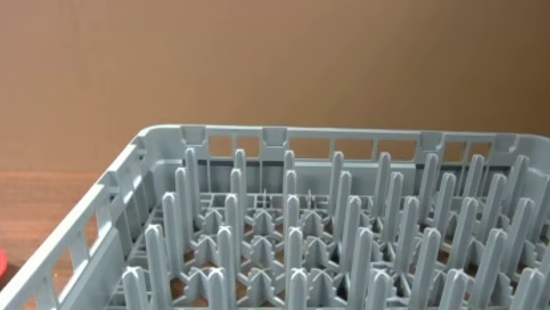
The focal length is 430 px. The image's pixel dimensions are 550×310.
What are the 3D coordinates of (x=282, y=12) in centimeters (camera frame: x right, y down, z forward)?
(1.0, -17.6, 54.9)

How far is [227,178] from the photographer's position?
529 millimetres

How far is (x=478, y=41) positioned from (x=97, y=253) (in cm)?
51.2

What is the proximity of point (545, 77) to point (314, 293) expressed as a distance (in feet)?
1.49

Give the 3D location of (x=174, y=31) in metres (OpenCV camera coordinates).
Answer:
(-0.124, -0.153, 0.559)

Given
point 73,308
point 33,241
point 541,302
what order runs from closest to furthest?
point 73,308
point 541,302
point 33,241

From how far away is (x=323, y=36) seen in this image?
0.56 m

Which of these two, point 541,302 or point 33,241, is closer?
point 541,302

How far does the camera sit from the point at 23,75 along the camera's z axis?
0.58 metres

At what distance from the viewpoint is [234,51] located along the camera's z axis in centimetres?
56.7

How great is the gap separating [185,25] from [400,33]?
0.27 meters

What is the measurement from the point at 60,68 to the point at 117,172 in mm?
262

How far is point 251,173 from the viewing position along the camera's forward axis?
1.718 feet

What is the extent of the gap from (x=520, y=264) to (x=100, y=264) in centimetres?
39.0

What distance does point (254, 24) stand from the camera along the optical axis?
0.56 m

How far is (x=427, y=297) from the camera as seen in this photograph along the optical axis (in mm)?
343

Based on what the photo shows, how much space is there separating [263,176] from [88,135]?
0.26 metres

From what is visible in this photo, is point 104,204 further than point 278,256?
No

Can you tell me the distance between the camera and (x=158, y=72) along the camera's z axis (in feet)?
1.90

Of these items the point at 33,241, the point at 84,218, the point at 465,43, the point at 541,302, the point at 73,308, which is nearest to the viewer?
the point at 73,308

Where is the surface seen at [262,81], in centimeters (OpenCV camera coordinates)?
(-1.5, -9.6, 58.1)

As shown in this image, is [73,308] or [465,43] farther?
[465,43]

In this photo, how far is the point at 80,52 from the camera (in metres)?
0.57
